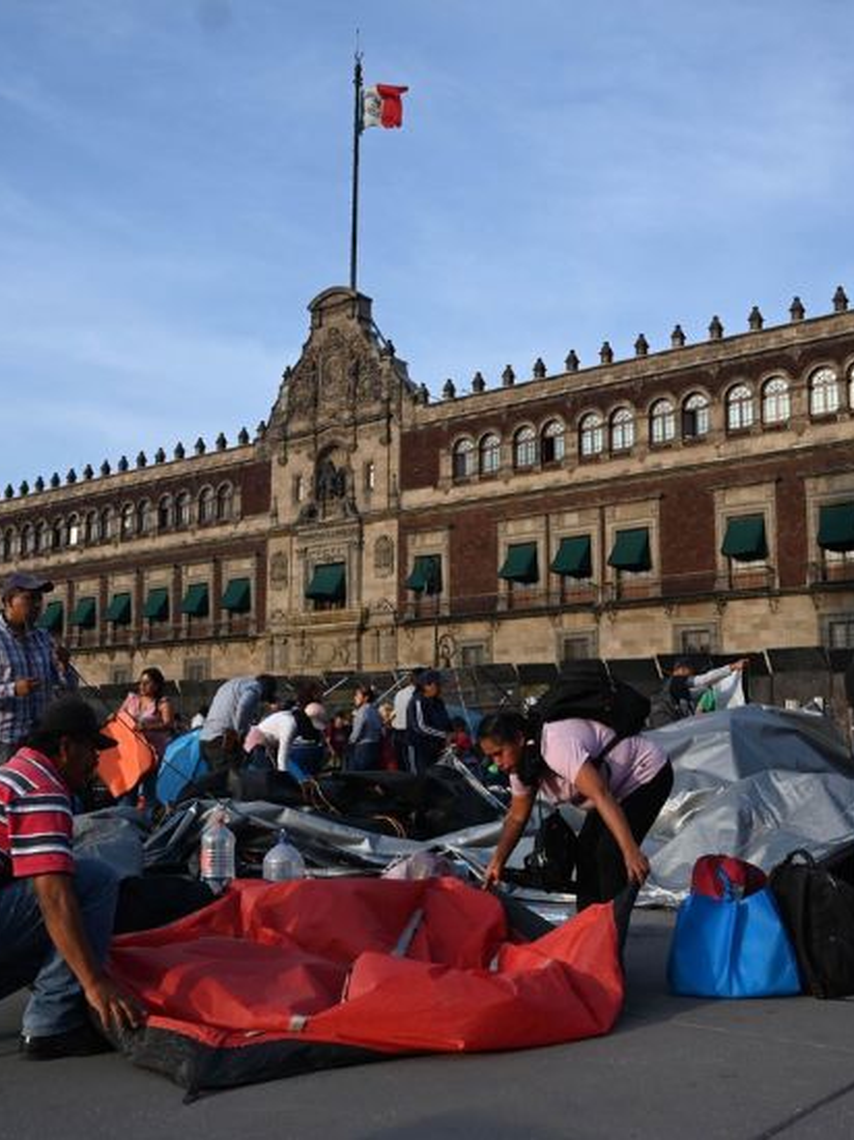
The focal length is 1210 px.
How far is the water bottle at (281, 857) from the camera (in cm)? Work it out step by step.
Opposite edges: (282, 833), (282, 881)
True span ~ 24.9 cm
Span in pixels = 881 - 833 = 48 px
Depth = focal length * true span / span in pixels = 1210 * 24.9 / 48 = 627.7 cm
